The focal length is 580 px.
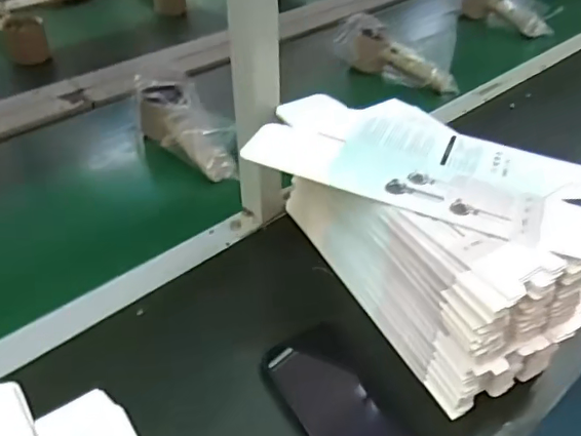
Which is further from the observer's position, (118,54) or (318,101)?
(118,54)

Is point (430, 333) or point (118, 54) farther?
point (118, 54)

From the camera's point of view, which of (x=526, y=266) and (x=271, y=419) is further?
(x=271, y=419)

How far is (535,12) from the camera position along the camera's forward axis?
99.2 centimetres

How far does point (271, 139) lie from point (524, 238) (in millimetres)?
211

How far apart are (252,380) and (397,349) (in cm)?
12.5

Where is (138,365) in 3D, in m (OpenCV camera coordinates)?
(-0.121, 0.118, 0.462)

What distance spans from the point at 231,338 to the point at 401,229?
17.4cm

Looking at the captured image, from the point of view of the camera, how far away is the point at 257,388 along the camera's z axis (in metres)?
0.452

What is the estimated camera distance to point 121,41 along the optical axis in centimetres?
116.0

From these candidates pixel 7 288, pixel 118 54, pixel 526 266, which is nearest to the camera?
pixel 526 266

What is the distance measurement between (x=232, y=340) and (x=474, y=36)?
874mm

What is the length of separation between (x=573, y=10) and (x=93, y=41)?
39.33 inches

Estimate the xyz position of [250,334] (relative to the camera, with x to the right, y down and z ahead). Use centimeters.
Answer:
(-3.4, 10.0, 49.4)

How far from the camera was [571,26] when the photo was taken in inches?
48.70

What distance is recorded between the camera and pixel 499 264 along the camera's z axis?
38.6 centimetres

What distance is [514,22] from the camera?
1.007m

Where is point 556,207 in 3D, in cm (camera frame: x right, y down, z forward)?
(19.8, -0.8, 42.8)

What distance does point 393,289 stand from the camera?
1.541 feet

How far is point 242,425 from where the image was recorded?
1.404 ft

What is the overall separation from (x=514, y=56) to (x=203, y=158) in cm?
73.4

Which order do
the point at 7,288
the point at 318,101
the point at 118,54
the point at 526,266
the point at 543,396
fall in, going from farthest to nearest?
1. the point at 118,54
2. the point at 7,288
3. the point at 318,101
4. the point at 543,396
5. the point at 526,266

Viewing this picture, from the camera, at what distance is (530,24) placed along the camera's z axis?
98.9cm
